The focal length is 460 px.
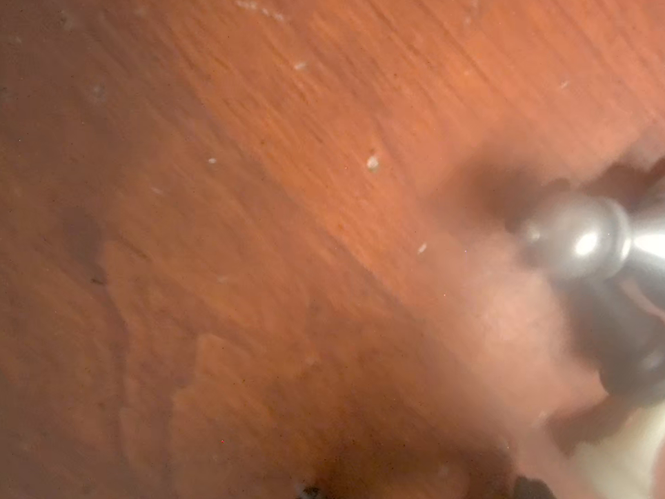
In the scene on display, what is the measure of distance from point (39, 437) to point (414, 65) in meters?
0.103

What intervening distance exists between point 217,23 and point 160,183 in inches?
1.18

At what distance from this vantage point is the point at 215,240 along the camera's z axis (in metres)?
0.097

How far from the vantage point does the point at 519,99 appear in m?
0.085

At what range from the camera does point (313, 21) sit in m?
0.087

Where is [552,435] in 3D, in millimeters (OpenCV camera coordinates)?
(50, 39, 97)

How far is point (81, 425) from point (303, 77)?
0.080 metres

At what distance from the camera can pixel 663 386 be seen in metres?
0.081

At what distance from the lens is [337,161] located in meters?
0.091

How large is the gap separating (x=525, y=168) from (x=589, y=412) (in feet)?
0.176

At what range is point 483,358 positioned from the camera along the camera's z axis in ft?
0.314

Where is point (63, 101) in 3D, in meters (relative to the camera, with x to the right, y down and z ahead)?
(-0.047, -0.025, 0.095)

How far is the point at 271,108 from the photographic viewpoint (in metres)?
0.091

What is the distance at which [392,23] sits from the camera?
0.279 ft

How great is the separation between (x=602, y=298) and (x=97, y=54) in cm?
10.4

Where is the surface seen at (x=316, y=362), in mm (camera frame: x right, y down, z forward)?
(-2, 22, 100)

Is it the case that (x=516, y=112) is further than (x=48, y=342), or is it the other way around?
(x=48, y=342)

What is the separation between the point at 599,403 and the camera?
95mm
